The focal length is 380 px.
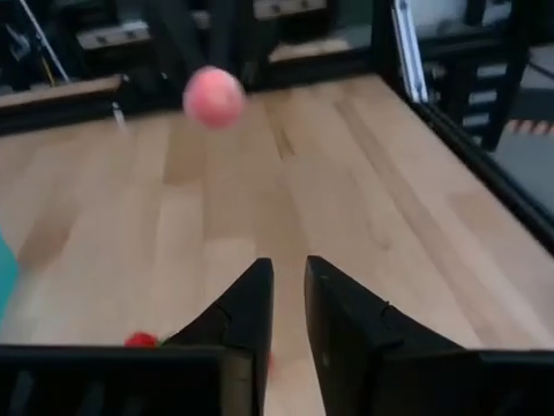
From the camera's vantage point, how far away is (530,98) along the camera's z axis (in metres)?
2.21

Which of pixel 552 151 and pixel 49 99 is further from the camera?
pixel 552 151

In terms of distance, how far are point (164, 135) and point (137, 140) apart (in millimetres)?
38

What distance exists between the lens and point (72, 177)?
0.46 m

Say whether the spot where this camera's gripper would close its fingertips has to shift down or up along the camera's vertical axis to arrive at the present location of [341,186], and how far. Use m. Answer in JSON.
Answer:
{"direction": "up", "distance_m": 0.043}

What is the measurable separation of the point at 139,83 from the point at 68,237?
28.9 cm

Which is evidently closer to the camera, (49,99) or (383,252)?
(383,252)

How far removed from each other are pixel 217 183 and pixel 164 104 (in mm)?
218

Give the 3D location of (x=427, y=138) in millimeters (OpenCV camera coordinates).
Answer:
(178, -83, 455)

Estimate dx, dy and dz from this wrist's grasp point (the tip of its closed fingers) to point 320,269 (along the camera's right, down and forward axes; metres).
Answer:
(0.007, -0.004, -0.014)

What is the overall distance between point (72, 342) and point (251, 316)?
0.27 metres

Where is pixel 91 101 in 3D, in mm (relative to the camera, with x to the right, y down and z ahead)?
(-300, -172, 586)

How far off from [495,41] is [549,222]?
1.309 feet

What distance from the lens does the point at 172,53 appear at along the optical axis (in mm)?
238

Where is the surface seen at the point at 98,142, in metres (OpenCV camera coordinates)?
(-0.254, -0.093, 0.516)

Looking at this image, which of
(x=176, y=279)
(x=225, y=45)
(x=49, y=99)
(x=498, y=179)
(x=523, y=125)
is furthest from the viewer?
(x=523, y=125)

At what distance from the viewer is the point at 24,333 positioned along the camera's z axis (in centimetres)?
28.9

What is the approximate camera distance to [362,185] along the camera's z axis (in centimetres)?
39.6

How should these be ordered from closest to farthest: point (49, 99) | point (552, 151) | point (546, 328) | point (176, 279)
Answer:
point (546, 328) < point (176, 279) < point (49, 99) < point (552, 151)

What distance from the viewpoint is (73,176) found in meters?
0.46

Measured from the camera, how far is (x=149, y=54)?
0.27m

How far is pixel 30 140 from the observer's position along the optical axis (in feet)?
1.78

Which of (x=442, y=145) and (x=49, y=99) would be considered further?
(x=49, y=99)

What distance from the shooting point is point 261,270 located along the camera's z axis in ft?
0.31

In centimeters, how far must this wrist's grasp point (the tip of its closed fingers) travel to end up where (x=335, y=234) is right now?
24.2

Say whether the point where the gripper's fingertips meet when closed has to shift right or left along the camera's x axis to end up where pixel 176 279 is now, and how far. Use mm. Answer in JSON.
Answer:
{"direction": "left", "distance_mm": 92}

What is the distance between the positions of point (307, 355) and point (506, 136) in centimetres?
206.4
